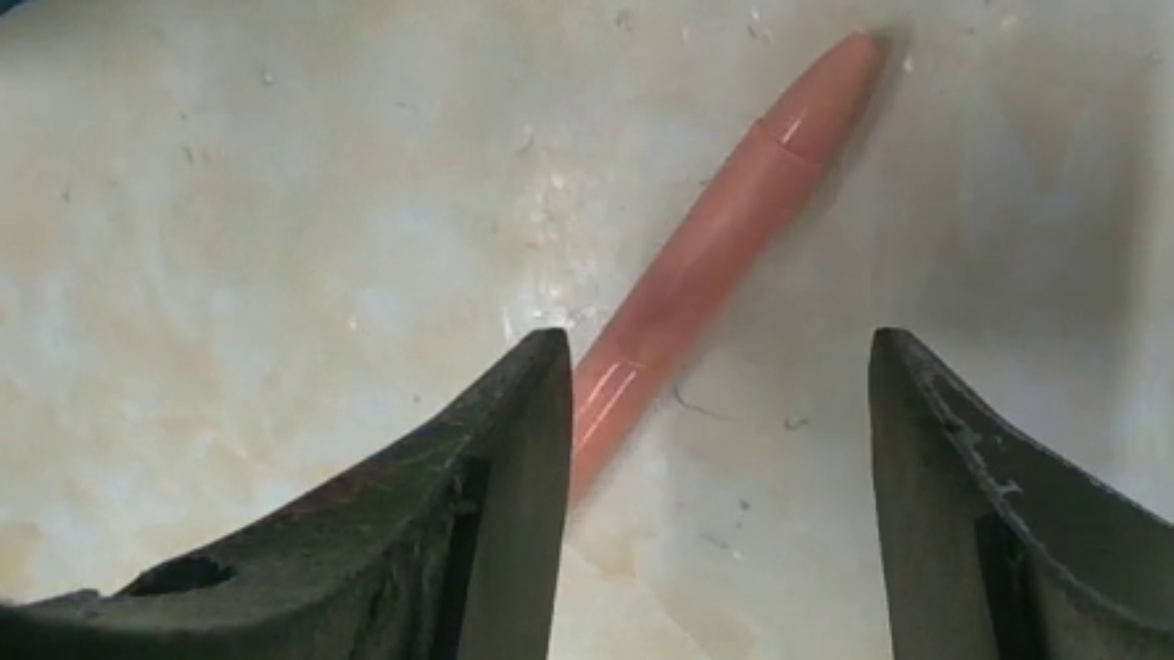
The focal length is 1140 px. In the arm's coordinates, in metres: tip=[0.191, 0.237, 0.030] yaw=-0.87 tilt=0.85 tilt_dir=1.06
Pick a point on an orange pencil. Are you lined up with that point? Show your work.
Orange pencil: pixel (747, 207)
Where the gripper would land, going straight down: (763, 325)
Offset right in the image ≈ 0.000 m
Offset up in the image ≈ 0.017 m
Image right, in the arm's axes = (cos(yaw), sin(yaw)) = (cos(-0.87), sin(-0.87)) = (0.645, -0.764)
Image up, in the arm's axes = (-sin(yaw), cos(yaw)) = (0.764, 0.645)
Move = offset right × image right + offset up × image up = 0.000 × (0.645, -0.764) + 0.017 × (0.764, 0.645) = (0.013, 0.011) m
New position = tip + move = (0.191, 0.237) + (0.013, 0.011) = (0.204, 0.248) m
Length of the move = √(0.013² + 0.011²) = 0.017 m
Lined up (within 0.02 m)? 0.017 < 0.02, so yes
